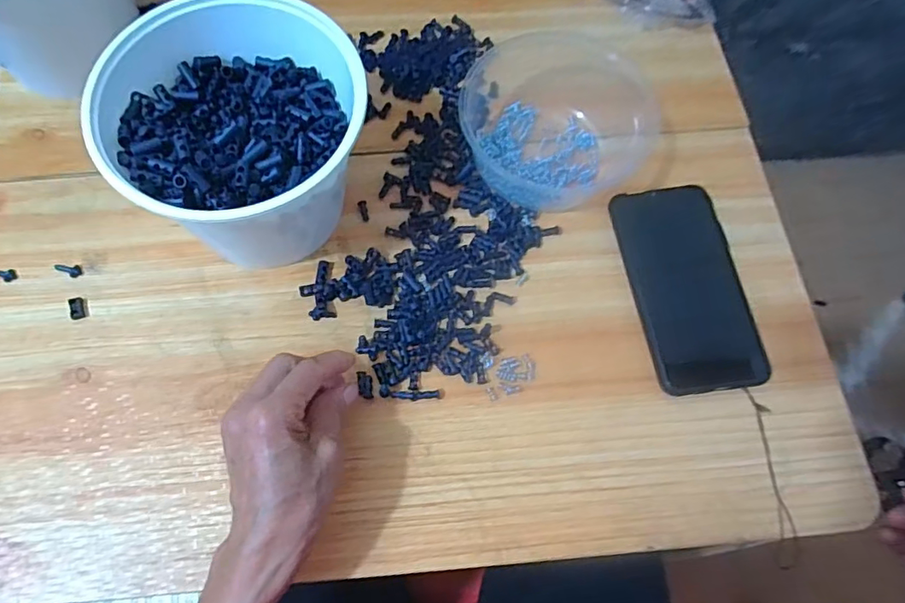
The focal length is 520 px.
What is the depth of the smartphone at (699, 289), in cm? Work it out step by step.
Opposite edges: (657, 189), (719, 390)
True span across the line of sight: about 15.9 cm
Span in pixels = sqrt((719 - 657)^2 + (390 - 189)^2) = 210 px
Distance = focal length * true span / span in pixels = 520 * 15.9 / 210 = 39.4 cm
